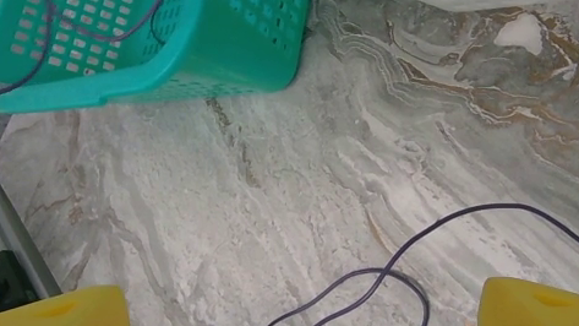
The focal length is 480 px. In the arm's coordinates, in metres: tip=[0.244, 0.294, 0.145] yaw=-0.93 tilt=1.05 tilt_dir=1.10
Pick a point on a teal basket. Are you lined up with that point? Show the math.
Teal basket: at (224, 36)
Where the gripper would land if lowered straight down: (506, 322)
Offset right in the image ≈ -0.077 m
Offset up in the image ≈ 0.124 m
Image right, in the arm's axes = (cos(yaw), sin(yaw)) = (cos(-0.93), sin(-0.93)) = (0.598, -0.802)
Image up, in the arm's axes = (-sin(yaw), cos(yaw)) = (0.802, 0.598)
Move = offset right × image right + offset up × image up = -0.077 × (0.598, -0.802) + 0.124 × (0.802, 0.598) = (0.053, 0.136) m
Goal = tip + move = (0.244, 0.294) + (0.053, 0.136) = (0.297, 0.430) m
Distance to move = √(0.053² + 0.136²) = 0.146 m
Lined up (within 0.02 m)? 0.146 ≥ 0.02, so no
